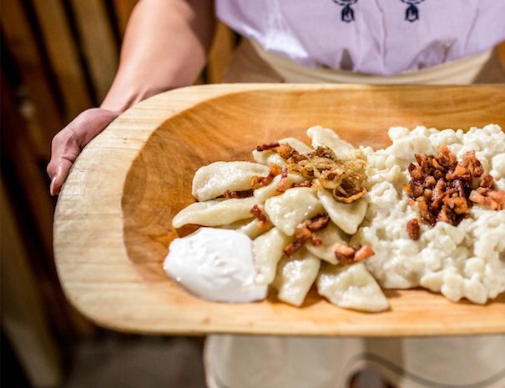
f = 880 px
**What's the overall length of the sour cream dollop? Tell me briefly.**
The maximum extent of the sour cream dollop is roughly 82 millimetres.

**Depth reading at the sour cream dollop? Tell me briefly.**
The sour cream dollop sits 688 millimetres from the camera.

